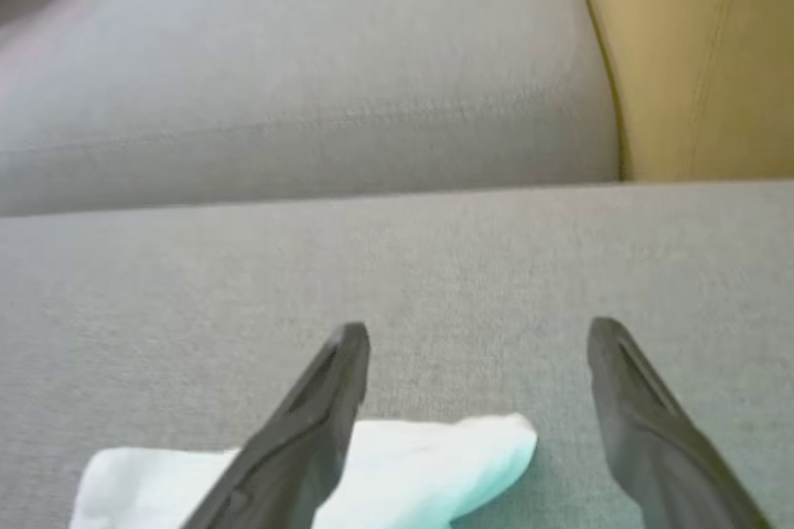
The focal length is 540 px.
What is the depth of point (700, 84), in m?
0.356
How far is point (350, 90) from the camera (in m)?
0.406
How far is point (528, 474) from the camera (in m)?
0.157
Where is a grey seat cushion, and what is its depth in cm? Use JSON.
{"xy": [341, 50], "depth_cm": 42.3}
